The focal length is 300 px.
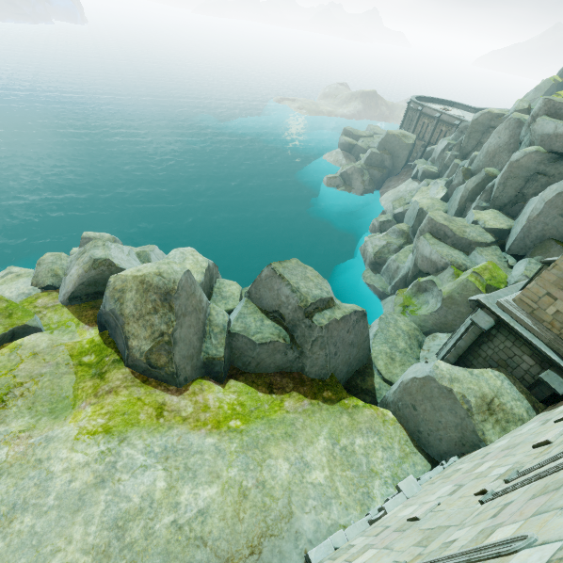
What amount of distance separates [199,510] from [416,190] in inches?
1586

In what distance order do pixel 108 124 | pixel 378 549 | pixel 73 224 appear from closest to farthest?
pixel 378 549, pixel 73 224, pixel 108 124

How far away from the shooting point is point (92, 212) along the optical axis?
4227cm

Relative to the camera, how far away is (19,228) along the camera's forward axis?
1494 inches

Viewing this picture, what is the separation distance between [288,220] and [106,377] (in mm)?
48545

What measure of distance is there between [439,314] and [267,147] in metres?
61.3

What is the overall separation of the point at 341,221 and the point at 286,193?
16895 mm

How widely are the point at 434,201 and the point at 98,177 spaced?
5836 cm

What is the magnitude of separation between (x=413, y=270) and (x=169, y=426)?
71.5 ft

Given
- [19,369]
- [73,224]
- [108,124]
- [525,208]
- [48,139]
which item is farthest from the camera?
[108,124]

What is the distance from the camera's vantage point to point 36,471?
31.9 feet

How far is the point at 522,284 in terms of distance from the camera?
52.9ft

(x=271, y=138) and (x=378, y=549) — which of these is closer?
(x=378, y=549)

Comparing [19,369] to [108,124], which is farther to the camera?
[108,124]

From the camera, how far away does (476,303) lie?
15.5 m

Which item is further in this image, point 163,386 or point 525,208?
point 525,208

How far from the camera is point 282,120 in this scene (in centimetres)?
7611

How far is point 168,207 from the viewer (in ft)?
153

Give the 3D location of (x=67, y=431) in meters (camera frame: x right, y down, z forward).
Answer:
(-7.61, 5.33, 10.72)

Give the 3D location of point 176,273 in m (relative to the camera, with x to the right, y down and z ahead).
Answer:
(-4.82, -0.37, 13.84)

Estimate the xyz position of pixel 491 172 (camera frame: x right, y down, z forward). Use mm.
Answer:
(18523, -9584, 26481)

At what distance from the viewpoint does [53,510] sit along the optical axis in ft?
28.9

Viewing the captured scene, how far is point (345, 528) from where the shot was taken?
35.6ft
